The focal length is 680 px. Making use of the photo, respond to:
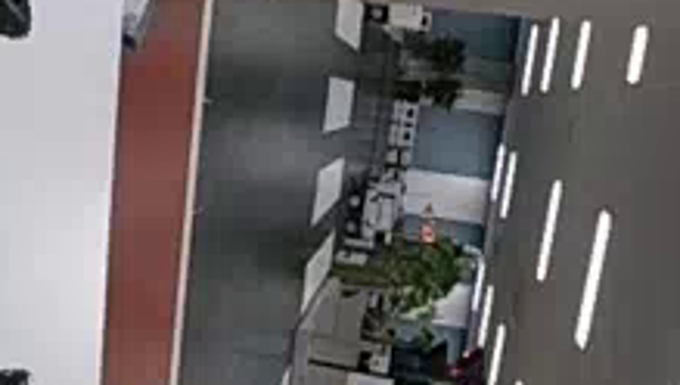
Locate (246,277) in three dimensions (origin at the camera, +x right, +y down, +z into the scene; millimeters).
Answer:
(-617, 560, 4372)

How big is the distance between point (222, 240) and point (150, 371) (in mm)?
949

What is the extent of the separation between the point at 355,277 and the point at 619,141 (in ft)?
12.396

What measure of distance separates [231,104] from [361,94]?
18.913 feet

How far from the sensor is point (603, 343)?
5.714 metres

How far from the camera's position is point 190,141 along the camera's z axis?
10.023 ft

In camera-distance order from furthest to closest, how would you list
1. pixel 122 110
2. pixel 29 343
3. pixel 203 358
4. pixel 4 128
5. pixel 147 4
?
pixel 203 358, pixel 122 110, pixel 147 4, pixel 29 343, pixel 4 128

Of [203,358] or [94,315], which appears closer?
[94,315]

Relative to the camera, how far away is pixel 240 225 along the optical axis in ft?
13.391

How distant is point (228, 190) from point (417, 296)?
5817 mm

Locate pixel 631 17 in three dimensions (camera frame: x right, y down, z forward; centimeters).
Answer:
(98.6, -59.6, 235.5)

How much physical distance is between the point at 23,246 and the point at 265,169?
13.557 ft

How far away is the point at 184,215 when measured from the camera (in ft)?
10.164

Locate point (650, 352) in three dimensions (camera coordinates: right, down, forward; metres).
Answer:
(2.086, 1.083, 4.654)

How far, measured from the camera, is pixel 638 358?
4.851 metres

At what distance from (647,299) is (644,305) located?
0.176ft

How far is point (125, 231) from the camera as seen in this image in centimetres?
253.3

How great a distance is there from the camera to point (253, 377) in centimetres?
497.3

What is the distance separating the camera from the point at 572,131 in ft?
26.987

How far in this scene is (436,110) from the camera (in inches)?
487.48

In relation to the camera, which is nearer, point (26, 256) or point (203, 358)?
point (26, 256)

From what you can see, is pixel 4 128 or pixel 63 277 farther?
pixel 63 277

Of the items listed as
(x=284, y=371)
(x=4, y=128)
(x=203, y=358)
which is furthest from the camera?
(x=284, y=371)
